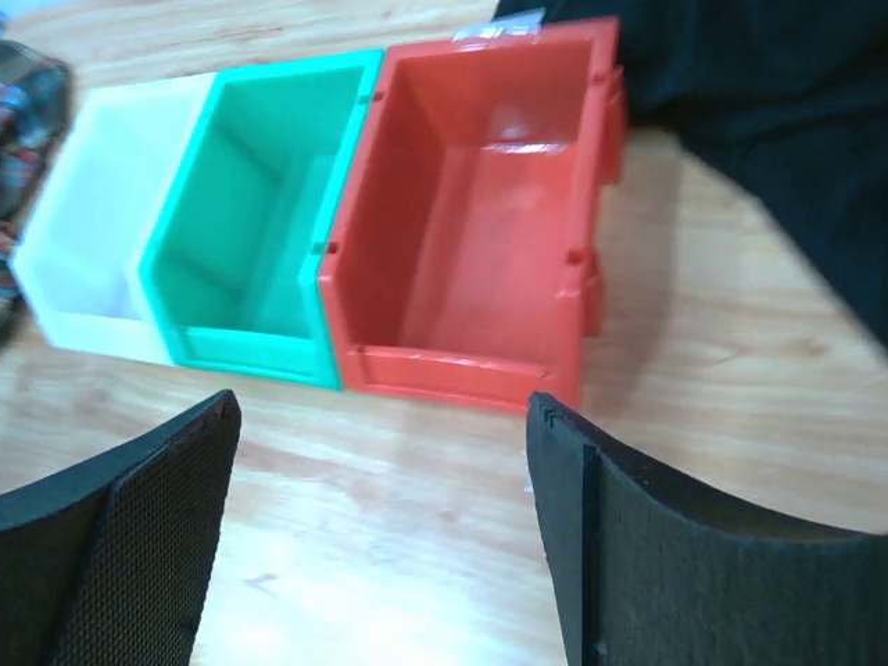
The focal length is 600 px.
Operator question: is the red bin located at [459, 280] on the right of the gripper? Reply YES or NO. YES.
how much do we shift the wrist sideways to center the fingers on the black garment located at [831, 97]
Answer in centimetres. I need to move sideways to line up with the black garment located at [831, 97], and the move is 19.6 centimetres right.
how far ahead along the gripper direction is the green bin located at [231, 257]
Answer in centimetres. Projected onto the approach axis, the distance from the fingertips to the green bin located at [231, 257] comes to 20.3 centimetres.
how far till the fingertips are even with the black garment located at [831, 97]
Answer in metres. In the pointing direction, the distance still to close between the jaws and the black garment located at [831, 97] is 0.171 metres.
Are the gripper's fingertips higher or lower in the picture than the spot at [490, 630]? In the picture, the gripper's fingertips appear higher than the spot at [490, 630].
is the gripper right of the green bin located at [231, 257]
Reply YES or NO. YES.
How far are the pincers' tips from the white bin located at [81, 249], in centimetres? Straight-line range from the fingertips to the white bin located at [81, 249]: 36.0 centimetres.
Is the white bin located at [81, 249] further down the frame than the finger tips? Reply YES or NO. NO.
